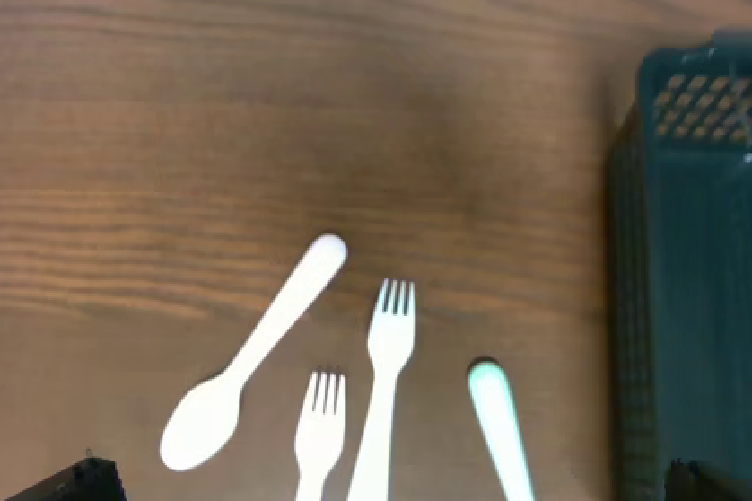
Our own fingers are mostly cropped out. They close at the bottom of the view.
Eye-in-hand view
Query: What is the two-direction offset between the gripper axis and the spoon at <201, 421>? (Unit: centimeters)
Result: 10.5 cm to the left / 14.2 cm down
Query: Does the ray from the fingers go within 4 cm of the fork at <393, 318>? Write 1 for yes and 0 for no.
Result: 0
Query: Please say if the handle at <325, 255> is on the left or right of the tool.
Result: left
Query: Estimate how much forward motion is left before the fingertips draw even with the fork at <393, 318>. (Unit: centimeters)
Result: about 22.8 cm
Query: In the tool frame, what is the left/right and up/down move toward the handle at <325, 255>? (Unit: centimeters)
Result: 3.7 cm to the left / 6.7 cm down
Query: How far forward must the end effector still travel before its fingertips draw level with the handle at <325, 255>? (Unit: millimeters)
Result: about 255 mm
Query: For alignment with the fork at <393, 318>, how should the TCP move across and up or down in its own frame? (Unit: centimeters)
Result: 0.4 cm to the right / 9.6 cm down
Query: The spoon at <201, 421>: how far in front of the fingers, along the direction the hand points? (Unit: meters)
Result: about 0.192 m
